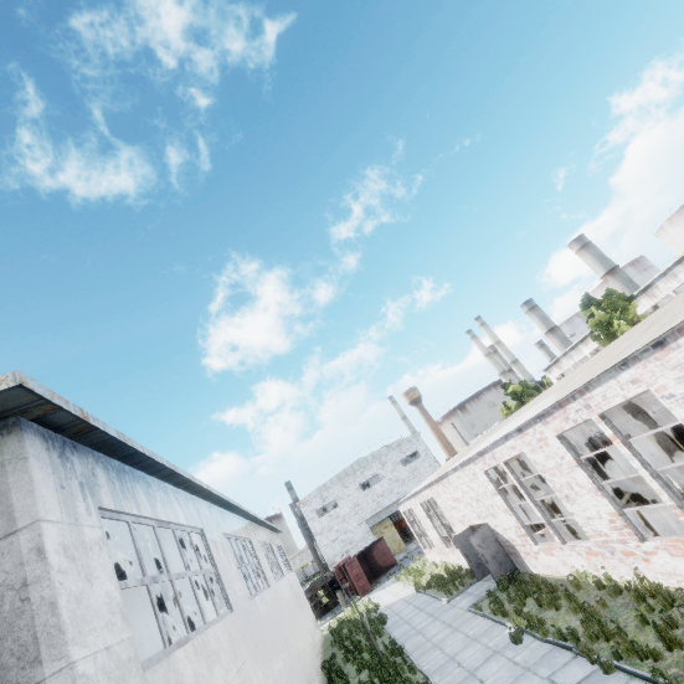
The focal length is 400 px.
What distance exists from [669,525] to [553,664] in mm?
6554

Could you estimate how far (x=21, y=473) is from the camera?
170 inches

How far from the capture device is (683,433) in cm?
2148

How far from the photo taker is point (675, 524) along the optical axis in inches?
504

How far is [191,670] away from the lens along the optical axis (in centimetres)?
591

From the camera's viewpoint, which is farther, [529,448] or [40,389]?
[529,448]

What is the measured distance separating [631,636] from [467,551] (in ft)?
37.5

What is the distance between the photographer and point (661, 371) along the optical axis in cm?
785

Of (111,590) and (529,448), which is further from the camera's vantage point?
(529,448)

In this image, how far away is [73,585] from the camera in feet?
13.7

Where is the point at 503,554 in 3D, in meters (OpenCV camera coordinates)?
(7.23, 9.55, 17.86)

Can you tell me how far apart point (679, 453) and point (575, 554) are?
4.53 meters

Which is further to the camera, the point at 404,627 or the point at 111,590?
the point at 404,627

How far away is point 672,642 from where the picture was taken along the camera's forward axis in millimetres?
8017

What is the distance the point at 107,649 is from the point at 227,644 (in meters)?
4.77

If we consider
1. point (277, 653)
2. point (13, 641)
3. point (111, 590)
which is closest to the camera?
point (13, 641)

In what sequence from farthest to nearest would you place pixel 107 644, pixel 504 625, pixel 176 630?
pixel 176 630 > pixel 504 625 > pixel 107 644

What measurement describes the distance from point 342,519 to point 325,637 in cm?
2095

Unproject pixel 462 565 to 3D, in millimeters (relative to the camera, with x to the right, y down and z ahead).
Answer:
(7415, 13813, 24502)

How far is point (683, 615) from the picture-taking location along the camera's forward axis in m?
8.37

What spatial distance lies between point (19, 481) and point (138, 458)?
119 inches

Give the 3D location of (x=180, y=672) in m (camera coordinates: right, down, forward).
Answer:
(-2.27, 4.66, 5.56)

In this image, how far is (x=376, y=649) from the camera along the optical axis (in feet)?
54.9
